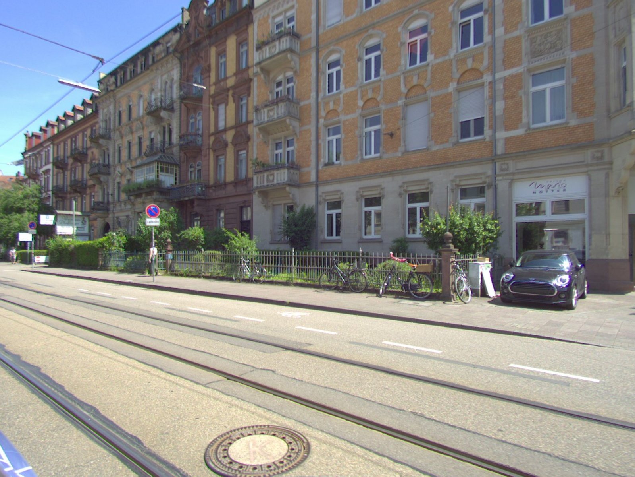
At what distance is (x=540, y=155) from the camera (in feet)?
49.5

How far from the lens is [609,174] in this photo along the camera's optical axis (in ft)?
45.1

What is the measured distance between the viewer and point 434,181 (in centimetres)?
1777

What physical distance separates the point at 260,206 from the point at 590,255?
17.2 metres

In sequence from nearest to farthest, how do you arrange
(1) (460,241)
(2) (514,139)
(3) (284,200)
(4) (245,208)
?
1. (1) (460,241)
2. (2) (514,139)
3. (3) (284,200)
4. (4) (245,208)

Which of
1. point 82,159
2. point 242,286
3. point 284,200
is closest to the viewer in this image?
point 242,286

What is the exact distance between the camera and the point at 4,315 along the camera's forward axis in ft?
28.3

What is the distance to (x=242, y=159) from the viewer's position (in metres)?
26.7

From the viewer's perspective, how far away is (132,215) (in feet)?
105

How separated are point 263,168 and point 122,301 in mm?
13721

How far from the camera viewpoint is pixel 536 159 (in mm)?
15208

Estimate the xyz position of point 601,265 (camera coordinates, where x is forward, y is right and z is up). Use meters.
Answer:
(13.74, 9.61, -0.89)

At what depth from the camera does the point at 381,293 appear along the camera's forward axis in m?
12.0

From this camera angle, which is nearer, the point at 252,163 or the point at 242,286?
the point at 242,286

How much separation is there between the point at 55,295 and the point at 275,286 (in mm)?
7379

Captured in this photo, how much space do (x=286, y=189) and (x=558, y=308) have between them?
15.5 meters

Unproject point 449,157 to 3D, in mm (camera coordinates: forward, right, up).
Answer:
(17354, 5707, 3422)

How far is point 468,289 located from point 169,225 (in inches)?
692

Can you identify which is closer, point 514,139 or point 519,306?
point 519,306

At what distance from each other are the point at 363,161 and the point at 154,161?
17945 millimetres

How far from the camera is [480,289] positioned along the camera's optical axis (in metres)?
12.0

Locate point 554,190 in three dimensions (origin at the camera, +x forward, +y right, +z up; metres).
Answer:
(14.91, 8.76, 1.70)
